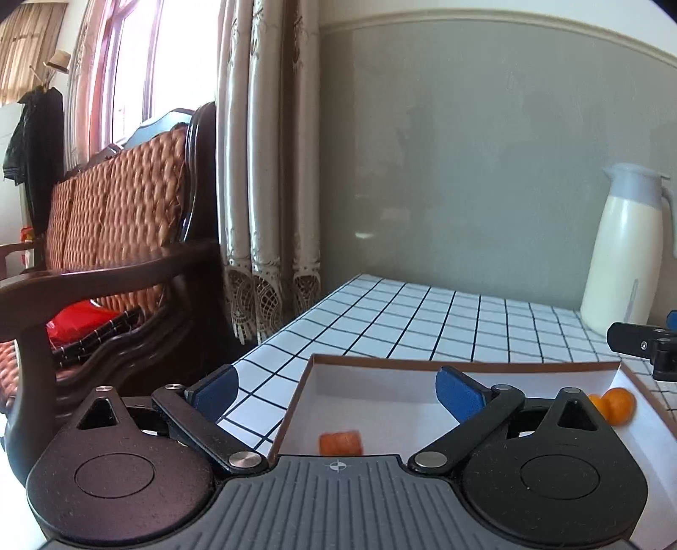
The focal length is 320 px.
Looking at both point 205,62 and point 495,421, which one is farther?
point 205,62

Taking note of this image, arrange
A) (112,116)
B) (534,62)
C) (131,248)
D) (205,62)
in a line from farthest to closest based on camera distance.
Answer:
(112,116) → (205,62) → (131,248) → (534,62)

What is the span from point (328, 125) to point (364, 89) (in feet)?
0.355

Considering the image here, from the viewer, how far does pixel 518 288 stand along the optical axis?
532mm

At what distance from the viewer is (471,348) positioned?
1.222 feet

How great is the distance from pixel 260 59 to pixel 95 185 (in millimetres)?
897

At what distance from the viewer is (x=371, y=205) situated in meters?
0.621

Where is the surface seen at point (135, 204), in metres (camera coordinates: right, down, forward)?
(-0.556, -0.239, 0.714)

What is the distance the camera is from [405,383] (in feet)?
0.885

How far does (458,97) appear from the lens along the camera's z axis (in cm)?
47.7

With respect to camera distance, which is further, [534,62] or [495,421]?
[534,62]

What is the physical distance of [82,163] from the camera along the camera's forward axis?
45.90 inches

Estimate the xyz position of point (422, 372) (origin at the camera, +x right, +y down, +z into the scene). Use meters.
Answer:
(0.074, 0.071, 0.266)

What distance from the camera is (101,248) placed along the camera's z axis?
0.829m

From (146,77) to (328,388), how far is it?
4.829ft

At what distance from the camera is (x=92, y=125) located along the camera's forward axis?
3.828 feet

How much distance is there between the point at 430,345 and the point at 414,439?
6.75 inches

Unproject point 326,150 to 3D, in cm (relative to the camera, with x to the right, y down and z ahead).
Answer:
(-2.7, -30.1, 62.6)

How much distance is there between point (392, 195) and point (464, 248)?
0.174 metres

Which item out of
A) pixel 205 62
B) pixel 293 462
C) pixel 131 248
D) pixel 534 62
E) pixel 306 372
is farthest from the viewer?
pixel 205 62

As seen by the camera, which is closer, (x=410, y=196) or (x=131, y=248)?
(x=410, y=196)

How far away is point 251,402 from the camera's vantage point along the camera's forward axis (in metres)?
0.278

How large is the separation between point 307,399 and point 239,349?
0.506m
